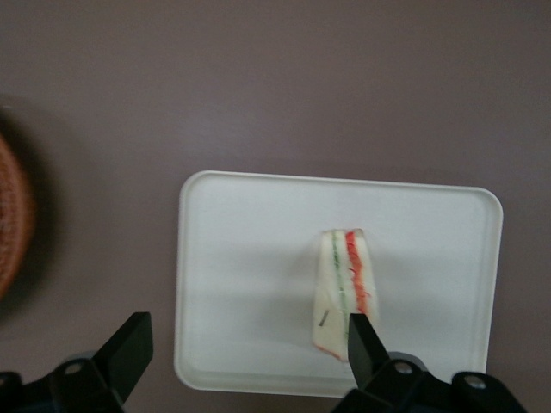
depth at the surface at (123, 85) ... 38.6 centimetres
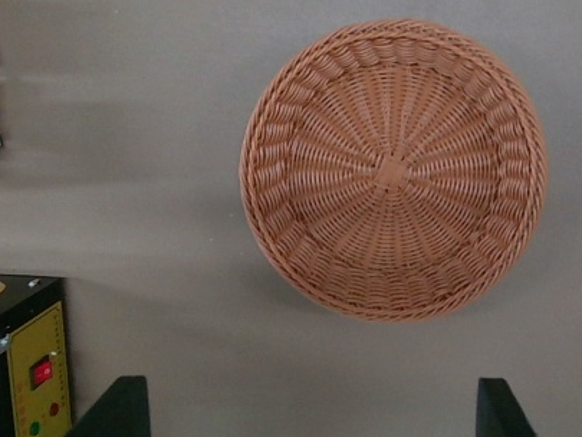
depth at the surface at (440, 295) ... 55.3 centimetres
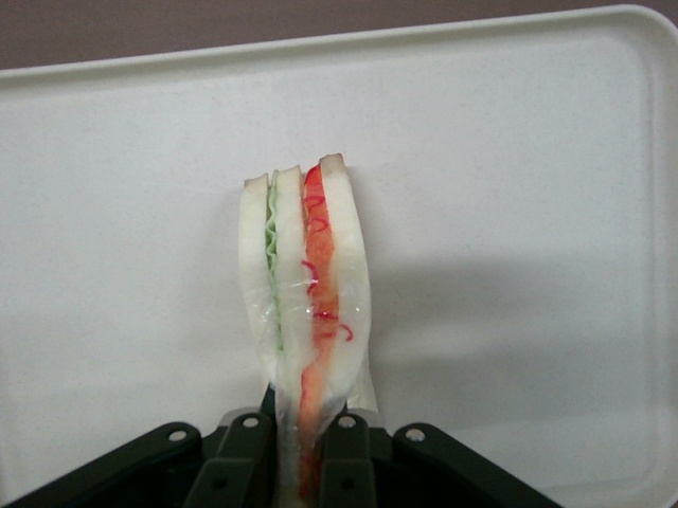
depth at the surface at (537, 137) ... 20.6 centimetres
